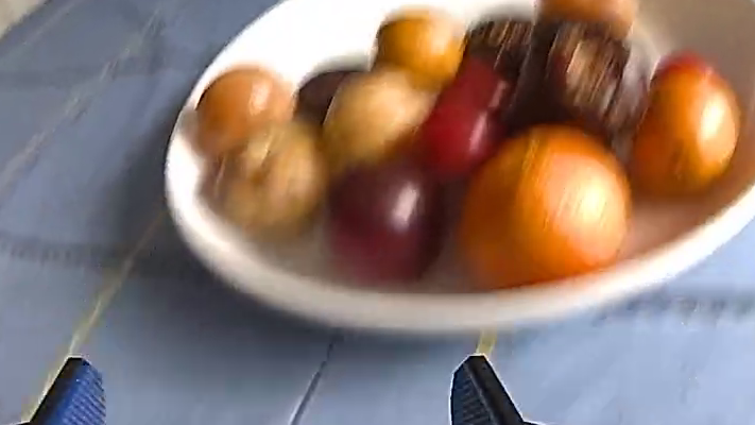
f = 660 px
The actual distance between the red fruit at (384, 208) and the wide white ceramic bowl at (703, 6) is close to 0.183 meters.
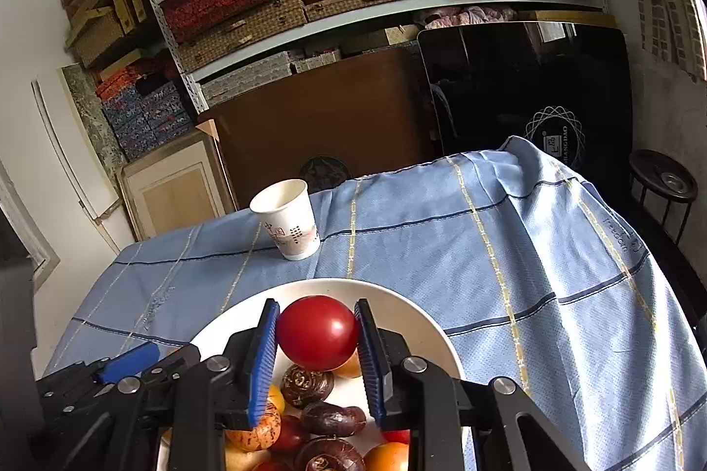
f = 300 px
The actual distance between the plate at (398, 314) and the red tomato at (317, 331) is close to 0.149 meters.
